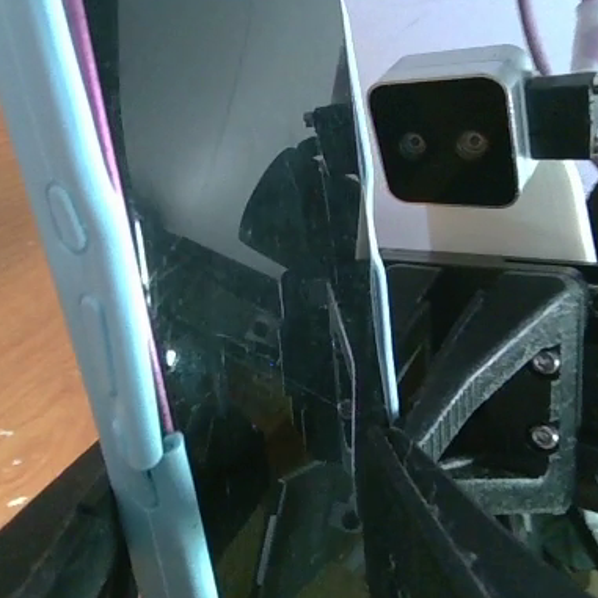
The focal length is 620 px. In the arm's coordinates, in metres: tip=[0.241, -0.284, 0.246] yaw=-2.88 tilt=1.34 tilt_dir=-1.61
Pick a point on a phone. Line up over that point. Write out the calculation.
Phone: at (162, 13)
Where the gripper would land: (254, 466)
Gap right in the image ≈ -0.052 m
Gap up in the image ≈ 0.033 m
Image right, in the arm's axes = (cos(yaw), sin(yaw)) = (cos(-2.88), sin(-2.88)) = (-0.966, -0.259)
Image up, in the arm's axes = (-sin(yaw), cos(yaw)) = (0.259, -0.966)
Move = gap right · image right + gap up · image up = -0.052 · (-0.966, -0.259) + 0.033 · (0.259, -0.966) = (0.059, -0.018) m
New position = tip + move = (0.241, -0.284) + (0.059, -0.018) = (0.300, -0.302) m
Distance to move = √(0.059² + (-0.018)²) = 0.062 m
Lined up already (within 0.02 m)? 0.062 ≥ 0.02, so no
